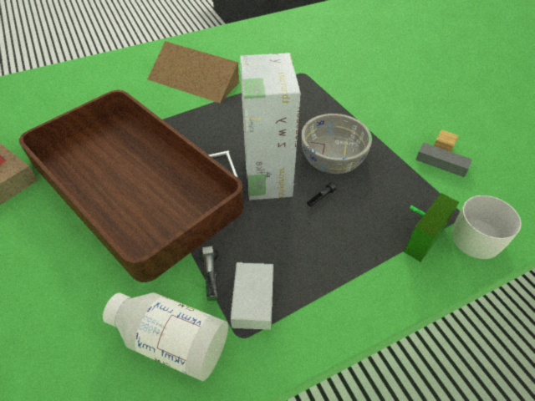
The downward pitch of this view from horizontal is 50 deg.
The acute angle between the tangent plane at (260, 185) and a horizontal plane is 90 deg.
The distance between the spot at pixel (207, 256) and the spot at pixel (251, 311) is 85 mm.
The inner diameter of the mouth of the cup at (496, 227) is 59 mm.
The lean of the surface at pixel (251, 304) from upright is 90 deg.
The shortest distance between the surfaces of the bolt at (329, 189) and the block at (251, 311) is 105 mm.
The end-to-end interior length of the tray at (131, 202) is 272 mm.
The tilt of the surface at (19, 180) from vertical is 0 deg.
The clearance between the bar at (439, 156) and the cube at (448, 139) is 5 mm.
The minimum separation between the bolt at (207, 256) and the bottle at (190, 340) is 24 mm.
